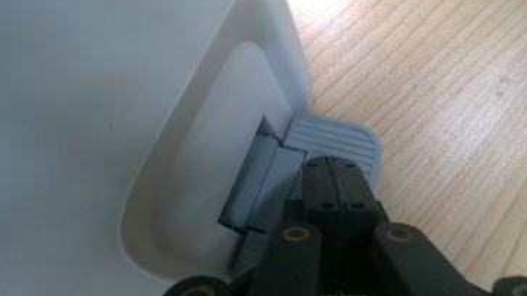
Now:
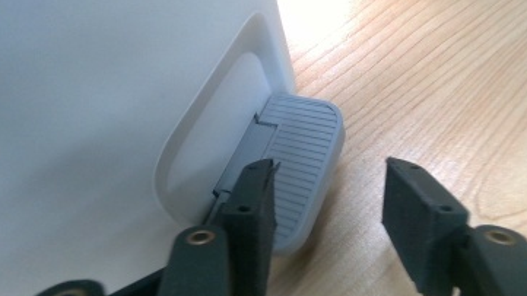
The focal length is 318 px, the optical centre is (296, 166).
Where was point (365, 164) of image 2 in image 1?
[404, 167]
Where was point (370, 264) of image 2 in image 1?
out of view
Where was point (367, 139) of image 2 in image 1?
[403, 135]
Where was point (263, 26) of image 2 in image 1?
[262, 6]
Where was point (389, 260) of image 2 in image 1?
hidden
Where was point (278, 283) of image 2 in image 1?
out of view
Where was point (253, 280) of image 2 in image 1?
moved
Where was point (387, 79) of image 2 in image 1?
[422, 57]
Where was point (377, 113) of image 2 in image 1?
[413, 101]
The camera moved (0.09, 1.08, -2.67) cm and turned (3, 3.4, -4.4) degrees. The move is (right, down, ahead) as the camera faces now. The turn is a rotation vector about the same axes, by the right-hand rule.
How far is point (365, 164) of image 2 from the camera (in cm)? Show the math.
Match in image 1: (404, 167)
Lens distortion: small
With the camera's turn undone = (404, 167) rotated by (-3, -3.4, 4.4) degrees = (383, 191)
Shift in y = 191 − 164 = 27 px
Pixels from centre = 191 − 166 = 25 px
Depth = (focal length × move down − pixels from centre × move ahead) / shift = (318 × 1.08 − 25 × (-2.67)) / 27 = (343.44 − (-66.75)) / 27 = 410.19 / 27 = 15.2 cm
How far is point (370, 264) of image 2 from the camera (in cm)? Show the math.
Match in image 1: out of view, so can't triangulate
Estimated depth ≈ 13.0 cm
